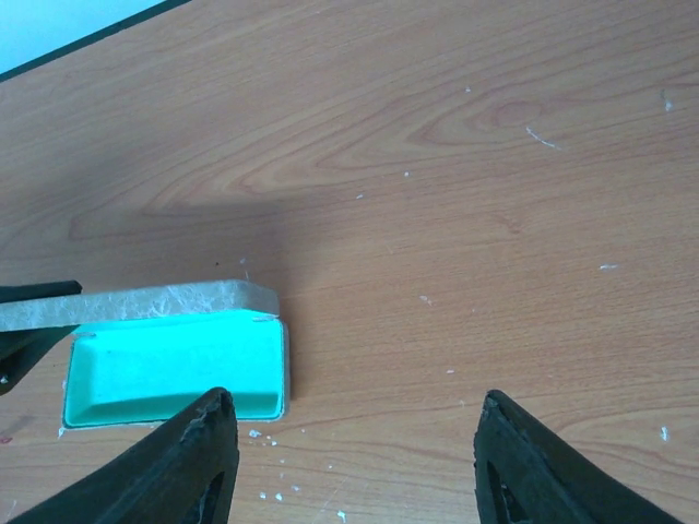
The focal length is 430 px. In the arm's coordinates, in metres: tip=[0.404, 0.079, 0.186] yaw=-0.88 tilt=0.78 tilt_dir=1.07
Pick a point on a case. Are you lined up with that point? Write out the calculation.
Case: at (175, 366)
Spot straight below the gripper: (458, 375)
Gap right in the picture: about -0.196 m
Gap up in the picture: about 0.005 m
Picture right, in the arm's axes = (cos(yaw), sin(yaw)) = (cos(-0.88), sin(-0.88)) = (0.637, -0.771)
Picture up, in the arm's axes = (-sin(yaw), cos(yaw)) = (0.771, 0.637)
Move = gap right * picture right + gap up * picture up = -0.196 * (0.637, -0.771) + 0.005 * (0.771, 0.637) = (-0.121, 0.154) m
Goal = tip + move = (0.404, 0.079) + (-0.121, 0.154) = (0.283, 0.233) m
Length of the move = sqrt((-0.121)^2 + 0.154^2) = 0.196 m
Lined up (within 0.02 m)? 0.196 >= 0.02, so no
